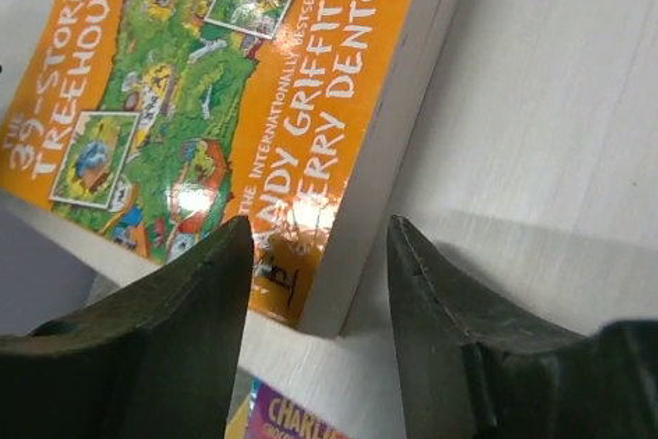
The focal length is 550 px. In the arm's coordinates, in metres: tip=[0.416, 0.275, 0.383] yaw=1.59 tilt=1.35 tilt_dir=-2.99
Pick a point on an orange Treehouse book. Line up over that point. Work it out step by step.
Orange Treehouse book: at (201, 87)
Going straight down, the gripper lands at: (317, 229)
Error right in the picture ≈ -0.047 m
Error up in the picture ≈ 0.059 m
Picture right, in the arm's axes = (cos(yaw), sin(yaw)) = (cos(1.59), sin(1.59)) = (-0.019, 1.000)
Picture up, in the arm's axes = (-sin(yaw), cos(yaw)) = (-1.000, -0.019)
Move = error right × picture right + error up × picture up = -0.047 × (-0.019, 1.000) + 0.059 × (-1.000, -0.019) = (-0.058, -0.048) m
Goal = tip + move = (0.416, 0.275) + (-0.058, -0.048) = (0.358, 0.227) m
Distance to move = √((-0.058)² + (-0.048)²) = 0.075 m
Already lined up (within 0.02 m)? 0.075 ≥ 0.02, so no
